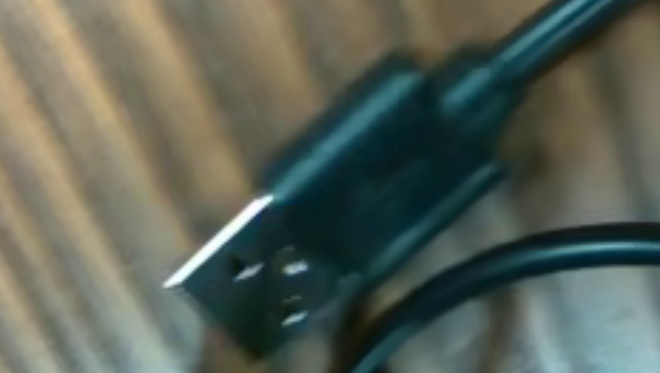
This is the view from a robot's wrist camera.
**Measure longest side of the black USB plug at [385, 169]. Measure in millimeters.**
Roughly 36 millimeters

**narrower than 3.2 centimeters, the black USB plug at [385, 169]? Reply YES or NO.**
YES

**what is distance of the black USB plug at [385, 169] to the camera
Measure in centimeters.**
Roughly 8.4 centimeters

